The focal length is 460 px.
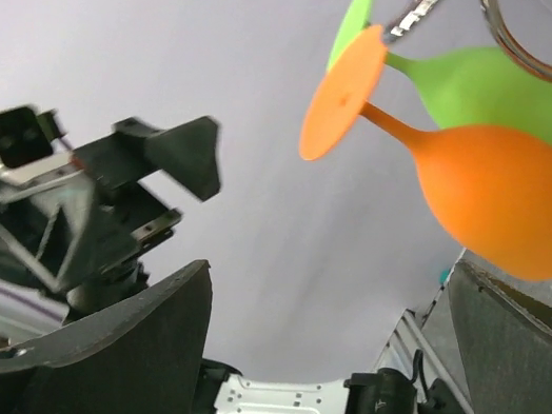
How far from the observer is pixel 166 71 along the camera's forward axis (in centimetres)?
74.2

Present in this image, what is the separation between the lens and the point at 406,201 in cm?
77.8

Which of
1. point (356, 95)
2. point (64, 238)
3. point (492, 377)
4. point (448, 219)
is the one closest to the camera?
point (492, 377)

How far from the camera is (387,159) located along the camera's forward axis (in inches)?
30.07

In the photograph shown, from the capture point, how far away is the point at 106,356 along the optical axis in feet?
0.272

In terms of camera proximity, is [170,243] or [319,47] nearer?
[319,47]

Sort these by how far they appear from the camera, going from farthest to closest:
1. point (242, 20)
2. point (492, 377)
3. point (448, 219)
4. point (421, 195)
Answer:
1. point (421, 195)
2. point (242, 20)
3. point (448, 219)
4. point (492, 377)

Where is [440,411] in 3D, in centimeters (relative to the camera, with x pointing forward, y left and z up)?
(51.9, -19.8, -24.6)

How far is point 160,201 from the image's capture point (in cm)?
37.4

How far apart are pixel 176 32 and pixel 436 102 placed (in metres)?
0.530

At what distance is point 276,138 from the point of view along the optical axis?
76.0 cm

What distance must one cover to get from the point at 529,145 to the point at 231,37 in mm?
584

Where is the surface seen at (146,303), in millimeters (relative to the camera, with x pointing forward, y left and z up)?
(108, 29, -22)

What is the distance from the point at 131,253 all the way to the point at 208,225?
0.471 m

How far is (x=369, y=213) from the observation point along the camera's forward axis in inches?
30.83

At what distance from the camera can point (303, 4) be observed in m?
0.720

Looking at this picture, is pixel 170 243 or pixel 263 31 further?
pixel 170 243

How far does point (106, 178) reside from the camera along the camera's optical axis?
1.163ft

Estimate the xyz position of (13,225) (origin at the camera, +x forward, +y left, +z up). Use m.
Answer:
(0.305, 0.162, -0.012)

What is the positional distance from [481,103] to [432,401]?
459 millimetres

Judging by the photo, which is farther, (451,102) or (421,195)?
(421,195)

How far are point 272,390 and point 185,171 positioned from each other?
33.6cm

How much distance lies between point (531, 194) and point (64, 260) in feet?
0.892
